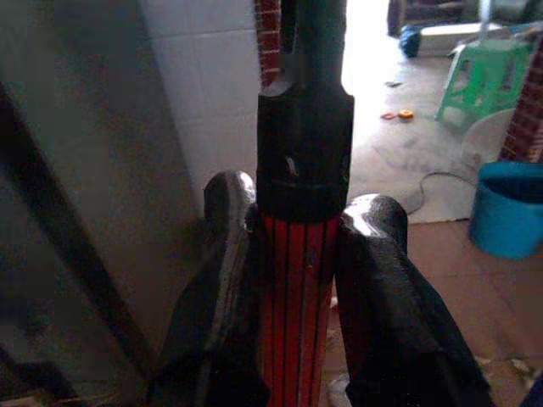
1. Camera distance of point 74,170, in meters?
~0.477 m
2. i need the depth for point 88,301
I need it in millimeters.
~544 mm
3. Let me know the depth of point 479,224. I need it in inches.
~43.3 in
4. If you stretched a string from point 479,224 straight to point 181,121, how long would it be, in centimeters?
~98.5 cm
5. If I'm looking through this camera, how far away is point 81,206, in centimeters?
~48.4 cm
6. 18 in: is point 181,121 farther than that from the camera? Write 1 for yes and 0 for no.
1
